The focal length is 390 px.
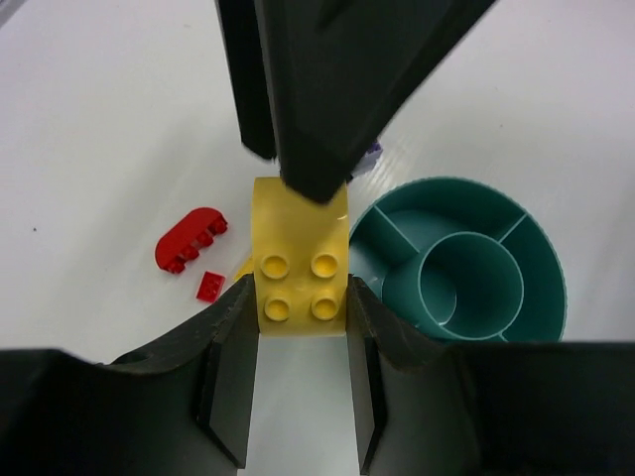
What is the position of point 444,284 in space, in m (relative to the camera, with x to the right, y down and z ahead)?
(0.098, 0.037, 0.310)

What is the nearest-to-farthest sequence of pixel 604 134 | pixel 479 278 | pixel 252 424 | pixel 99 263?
pixel 479 278
pixel 252 424
pixel 99 263
pixel 604 134

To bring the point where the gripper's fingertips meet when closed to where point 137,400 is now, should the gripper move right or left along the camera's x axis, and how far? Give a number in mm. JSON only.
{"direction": "left", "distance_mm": 17}

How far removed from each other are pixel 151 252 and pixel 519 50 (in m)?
0.410

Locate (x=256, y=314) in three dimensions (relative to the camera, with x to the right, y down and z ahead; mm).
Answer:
(-22, 26, 131)

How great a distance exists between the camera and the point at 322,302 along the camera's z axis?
0.430 feet

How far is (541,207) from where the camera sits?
36.0cm

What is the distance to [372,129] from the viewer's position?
81 millimetres

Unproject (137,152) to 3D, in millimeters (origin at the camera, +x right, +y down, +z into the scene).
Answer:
(-166, -78, 349)

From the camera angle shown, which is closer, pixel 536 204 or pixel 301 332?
pixel 301 332

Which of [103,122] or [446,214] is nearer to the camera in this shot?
[446,214]

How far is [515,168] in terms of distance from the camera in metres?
0.367

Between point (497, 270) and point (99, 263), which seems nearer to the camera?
point (497, 270)

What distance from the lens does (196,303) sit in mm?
324

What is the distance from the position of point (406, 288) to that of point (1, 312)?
1.057 ft

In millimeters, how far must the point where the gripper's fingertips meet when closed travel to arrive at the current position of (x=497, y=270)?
147

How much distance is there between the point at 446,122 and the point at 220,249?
0.244 metres

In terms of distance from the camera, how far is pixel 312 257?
0.125m

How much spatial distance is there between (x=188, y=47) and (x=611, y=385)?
0.425 meters

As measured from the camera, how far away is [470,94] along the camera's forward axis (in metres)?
0.381

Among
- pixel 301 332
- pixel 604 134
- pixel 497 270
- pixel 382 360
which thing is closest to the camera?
pixel 382 360

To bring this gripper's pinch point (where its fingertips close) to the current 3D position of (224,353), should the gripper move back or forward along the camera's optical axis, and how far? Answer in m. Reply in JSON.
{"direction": "back", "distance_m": 0.062}

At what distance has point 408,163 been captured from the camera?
362 millimetres

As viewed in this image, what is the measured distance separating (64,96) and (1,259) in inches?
6.13

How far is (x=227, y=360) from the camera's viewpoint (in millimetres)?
90

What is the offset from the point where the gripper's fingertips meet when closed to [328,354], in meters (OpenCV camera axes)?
(0.013, 0.077, 0.172)
